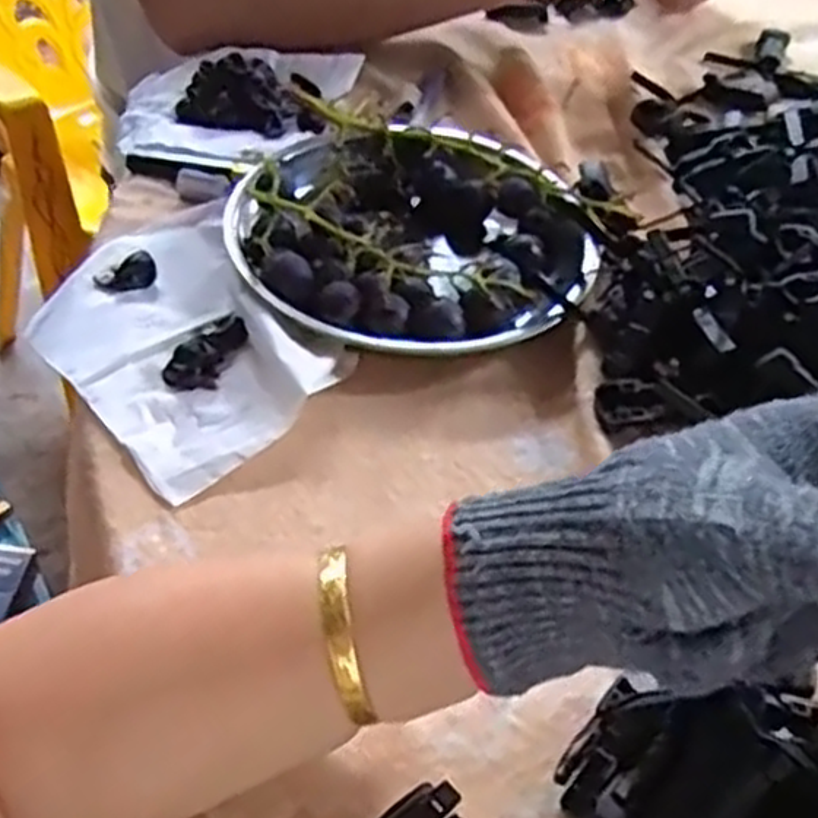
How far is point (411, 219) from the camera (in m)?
0.479
